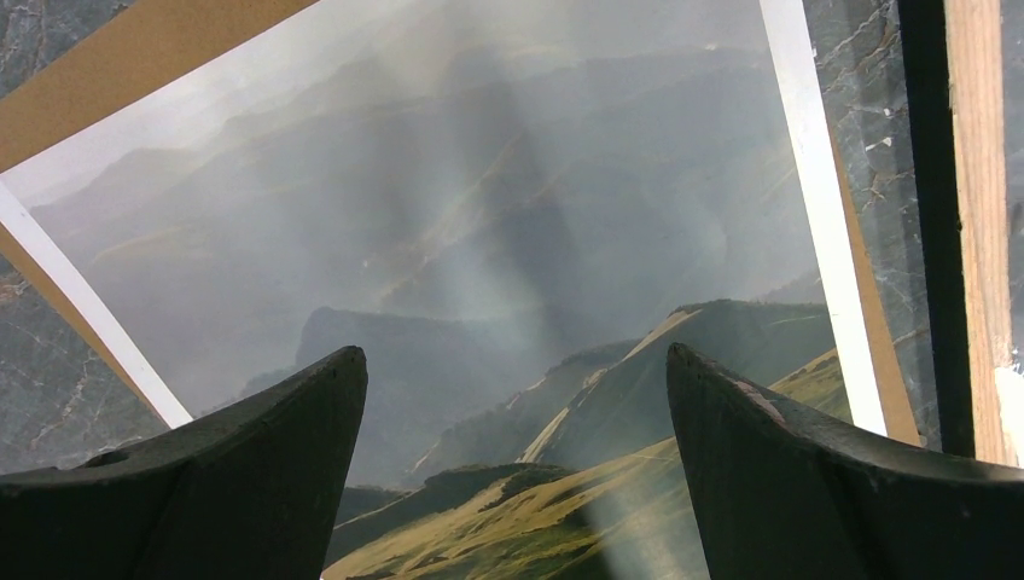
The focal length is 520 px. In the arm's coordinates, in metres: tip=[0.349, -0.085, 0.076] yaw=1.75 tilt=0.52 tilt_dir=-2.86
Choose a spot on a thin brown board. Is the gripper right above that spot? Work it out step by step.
Thin brown board: pixel (983, 160)
Where the gripper would land: (523, 281)
Offset right in the image ~ 0.164 m
Offset up in the image ~ 0.048 m
Image right, in the arm's axes = (cos(yaw), sin(yaw)) = (cos(1.75), sin(1.75)) = (-0.178, 0.984)
Image up, in the arm's axes = (-sin(yaw), cos(yaw)) = (-0.984, -0.178)
Move = offset right * image right + offset up * image up = 0.164 * (-0.178, 0.984) + 0.048 * (-0.984, -0.178) = (-0.076, 0.153) m
Target = tip + move = (0.349, -0.085) + (-0.076, 0.153) = (0.273, 0.068) m
Distance to move = sqrt((-0.076)**2 + 0.153**2) = 0.171 m
Lined up (within 0.02 m)? 0.171 >= 0.02, so no
